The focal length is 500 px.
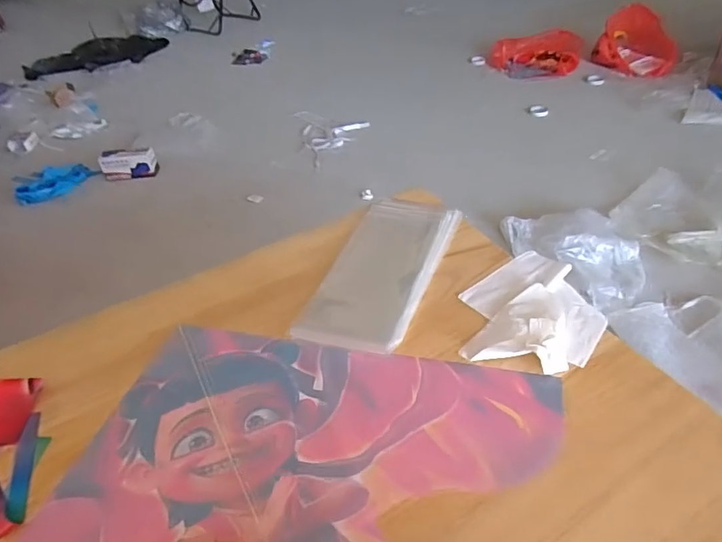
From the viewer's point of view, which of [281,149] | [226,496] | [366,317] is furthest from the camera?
[281,149]

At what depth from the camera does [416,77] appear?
2.53 m

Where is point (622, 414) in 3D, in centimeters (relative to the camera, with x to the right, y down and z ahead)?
(29.1, 16.0, 54.5)

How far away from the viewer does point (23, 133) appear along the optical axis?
2426 mm

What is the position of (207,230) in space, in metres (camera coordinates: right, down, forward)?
(-0.502, -0.134, 1.668)

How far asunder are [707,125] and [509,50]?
104.2cm

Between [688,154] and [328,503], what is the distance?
1.66m

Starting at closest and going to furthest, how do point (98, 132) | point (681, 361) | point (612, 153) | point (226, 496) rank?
point (226, 496) < point (681, 361) < point (612, 153) < point (98, 132)

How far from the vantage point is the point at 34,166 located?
2.21 meters

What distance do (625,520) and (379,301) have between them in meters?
0.38

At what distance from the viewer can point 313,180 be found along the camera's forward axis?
196.0 cm

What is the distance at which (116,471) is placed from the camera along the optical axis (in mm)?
559

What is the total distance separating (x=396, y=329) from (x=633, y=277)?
0.95 meters

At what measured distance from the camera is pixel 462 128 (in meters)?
2.10

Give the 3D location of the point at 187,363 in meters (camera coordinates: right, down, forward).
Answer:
(-0.227, 0.121, 0.666)

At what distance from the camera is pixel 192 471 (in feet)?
1.82

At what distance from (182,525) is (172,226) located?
1.30m

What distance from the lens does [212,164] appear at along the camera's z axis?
2.07 m

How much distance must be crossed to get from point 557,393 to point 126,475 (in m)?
0.49

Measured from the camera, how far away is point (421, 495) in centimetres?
50.8

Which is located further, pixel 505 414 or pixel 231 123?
pixel 231 123

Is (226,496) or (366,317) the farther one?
(366,317)

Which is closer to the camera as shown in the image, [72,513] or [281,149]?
[72,513]
